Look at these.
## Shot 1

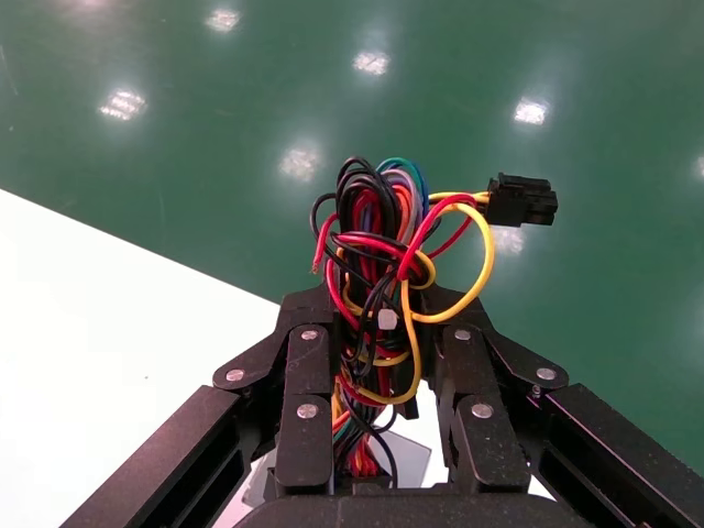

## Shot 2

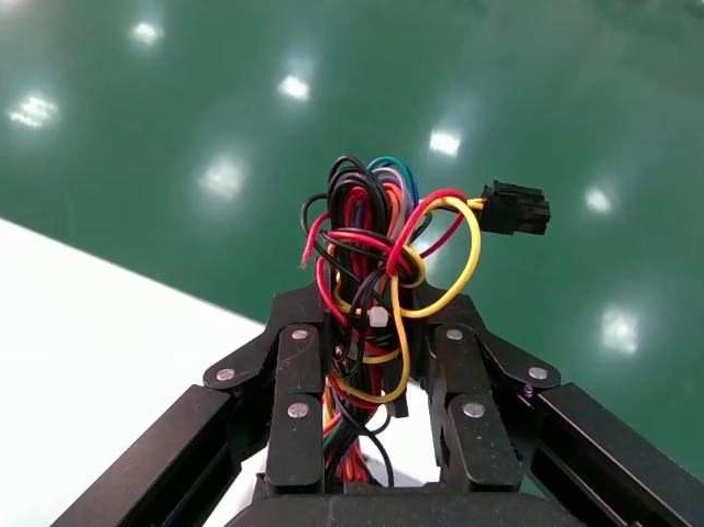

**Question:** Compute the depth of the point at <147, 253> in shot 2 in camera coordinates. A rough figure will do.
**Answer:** 17 inches

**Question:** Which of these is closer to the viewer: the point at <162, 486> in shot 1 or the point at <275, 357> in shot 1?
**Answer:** The point at <162, 486> in shot 1

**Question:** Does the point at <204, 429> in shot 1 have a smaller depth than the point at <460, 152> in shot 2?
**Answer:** Yes

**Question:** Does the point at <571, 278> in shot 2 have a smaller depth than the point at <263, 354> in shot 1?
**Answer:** No

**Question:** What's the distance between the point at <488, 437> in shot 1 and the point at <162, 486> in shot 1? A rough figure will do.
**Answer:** 2 inches

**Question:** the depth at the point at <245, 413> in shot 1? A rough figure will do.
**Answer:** 4 inches

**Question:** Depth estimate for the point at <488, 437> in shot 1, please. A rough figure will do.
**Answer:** 3 inches

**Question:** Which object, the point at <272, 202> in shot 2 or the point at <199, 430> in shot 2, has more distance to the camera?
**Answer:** The point at <272, 202> in shot 2

